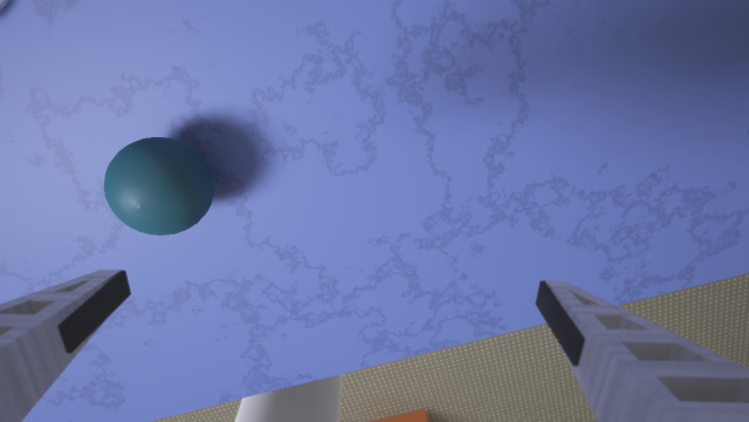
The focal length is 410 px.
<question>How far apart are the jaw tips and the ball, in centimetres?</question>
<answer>The ball is 9.9 cm away.</answer>
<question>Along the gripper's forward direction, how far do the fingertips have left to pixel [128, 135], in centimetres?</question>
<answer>Approx. 10.3 cm.</answer>
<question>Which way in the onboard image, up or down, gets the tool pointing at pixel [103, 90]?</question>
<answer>The gripper should go up.</answer>
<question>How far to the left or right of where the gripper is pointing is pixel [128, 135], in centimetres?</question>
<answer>Close to 10.7 cm to the left.</answer>
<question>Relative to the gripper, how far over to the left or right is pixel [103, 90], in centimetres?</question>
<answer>11.2 cm to the left to line up with pixel [103, 90].</answer>
